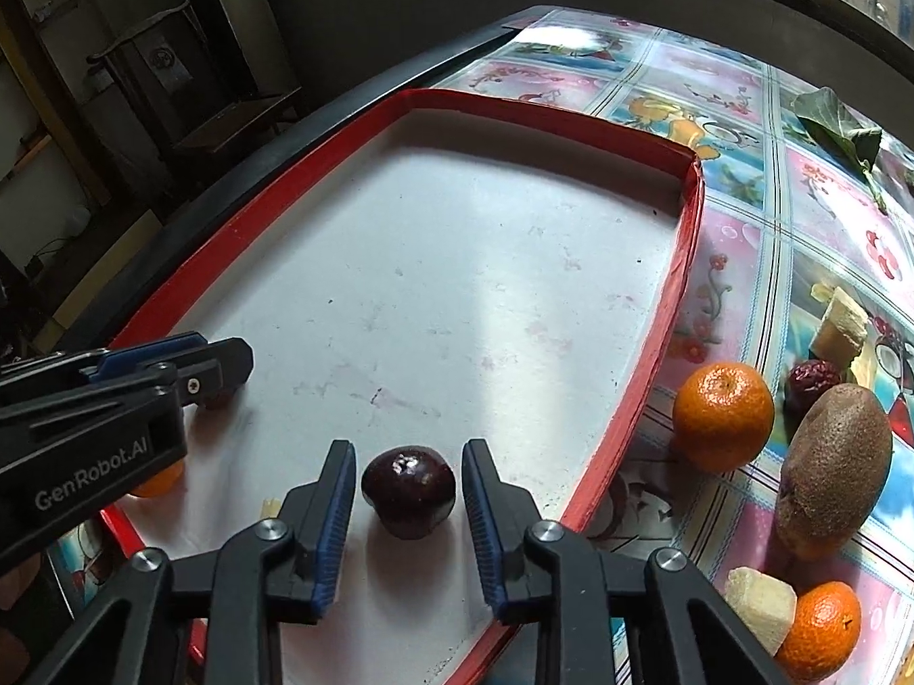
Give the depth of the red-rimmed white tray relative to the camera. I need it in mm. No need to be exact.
122 mm
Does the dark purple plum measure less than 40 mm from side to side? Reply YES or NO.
YES
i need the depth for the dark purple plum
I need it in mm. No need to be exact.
104 mm
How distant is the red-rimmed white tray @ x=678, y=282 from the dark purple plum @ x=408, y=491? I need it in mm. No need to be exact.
113 mm
